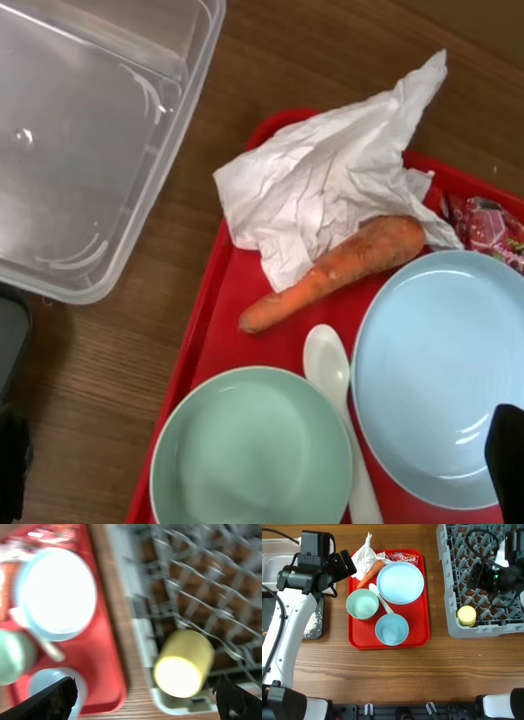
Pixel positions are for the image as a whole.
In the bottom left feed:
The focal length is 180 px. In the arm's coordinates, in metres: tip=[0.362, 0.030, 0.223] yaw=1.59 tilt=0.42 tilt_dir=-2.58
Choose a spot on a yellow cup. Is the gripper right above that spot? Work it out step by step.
Yellow cup: at (183, 664)
Spot straight below the gripper: (172, 635)
Error right in the picture ≈ 0.020 m
Error up in the picture ≈ -0.024 m
Picture right, in the arm's axes = (cos(yaw), sin(yaw)) = (cos(1.59), sin(1.59)) = (-0.019, 1.000)
Picture up, in the arm's axes = (-sin(yaw), cos(yaw)) = (-1.000, -0.019)
Move = error right * picture right + error up * picture up = 0.020 * (-0.019, 1.000) + (-0.024) * (-1.000, -0.019) = (0.024, 0.020) m
New position = tip + move = (0.362, 0.030) + (0.024, 0.020) = (0.386, 0.050) m
Distance to move = sqrt(0.024^2 + 0.020^2) = 0.031 m
Lined up (within 0.02 m)? 0.031 >= 0.02, so no
